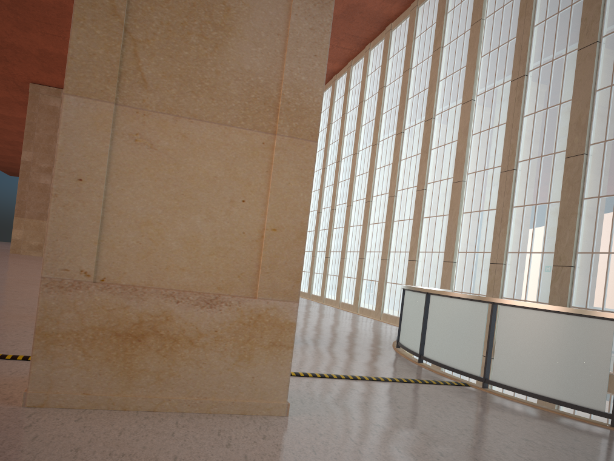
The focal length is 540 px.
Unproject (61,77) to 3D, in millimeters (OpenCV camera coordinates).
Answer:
(-23401, -14539, 52243)

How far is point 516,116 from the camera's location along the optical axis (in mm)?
20318

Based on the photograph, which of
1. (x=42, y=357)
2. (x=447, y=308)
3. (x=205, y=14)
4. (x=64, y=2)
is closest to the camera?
(x=42, y=357)

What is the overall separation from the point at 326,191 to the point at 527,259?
24.2 meters

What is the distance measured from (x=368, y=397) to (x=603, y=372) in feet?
12.3

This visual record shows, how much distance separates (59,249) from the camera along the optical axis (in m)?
6.04

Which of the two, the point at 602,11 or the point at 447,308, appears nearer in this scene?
the point at 447,308

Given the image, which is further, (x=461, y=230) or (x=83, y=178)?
(x=461, y=230)

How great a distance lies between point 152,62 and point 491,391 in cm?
802

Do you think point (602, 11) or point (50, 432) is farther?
point (602, 11)

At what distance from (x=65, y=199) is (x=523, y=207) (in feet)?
55.4

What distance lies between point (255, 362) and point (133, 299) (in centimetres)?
167

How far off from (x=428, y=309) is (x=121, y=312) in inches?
319

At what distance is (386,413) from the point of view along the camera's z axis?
7.39 m

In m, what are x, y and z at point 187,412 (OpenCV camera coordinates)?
(-1.44, 2.19, 6.34)

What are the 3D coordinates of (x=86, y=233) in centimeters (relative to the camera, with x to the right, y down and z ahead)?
(-252, 4, 613)

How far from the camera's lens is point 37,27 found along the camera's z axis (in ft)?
134

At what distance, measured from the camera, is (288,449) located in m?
5.45

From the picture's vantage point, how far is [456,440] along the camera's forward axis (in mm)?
6510

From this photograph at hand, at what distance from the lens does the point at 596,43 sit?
1703cm

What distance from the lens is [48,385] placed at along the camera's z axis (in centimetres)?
595

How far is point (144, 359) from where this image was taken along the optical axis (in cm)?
625

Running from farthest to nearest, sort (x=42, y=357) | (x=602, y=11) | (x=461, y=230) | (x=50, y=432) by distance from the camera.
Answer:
(x=461, y=230) > (x=602, y=11) > (x=42, y=357) > (x=50, y=432)
